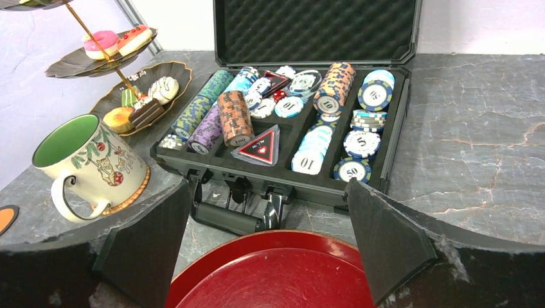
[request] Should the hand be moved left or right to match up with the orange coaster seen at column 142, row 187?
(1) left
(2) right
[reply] (1)
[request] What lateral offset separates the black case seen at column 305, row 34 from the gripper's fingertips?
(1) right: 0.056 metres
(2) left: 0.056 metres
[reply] (1)
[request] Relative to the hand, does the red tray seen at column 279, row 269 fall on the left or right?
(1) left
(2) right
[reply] (2)
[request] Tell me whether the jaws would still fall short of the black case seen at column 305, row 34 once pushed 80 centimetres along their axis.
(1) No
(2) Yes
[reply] (1)
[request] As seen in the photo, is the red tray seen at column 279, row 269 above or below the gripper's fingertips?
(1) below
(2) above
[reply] (1)
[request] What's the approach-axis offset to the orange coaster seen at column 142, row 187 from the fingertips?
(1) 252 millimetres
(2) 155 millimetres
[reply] (2)
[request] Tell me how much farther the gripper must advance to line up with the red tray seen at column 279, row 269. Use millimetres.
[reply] 9 millimetres
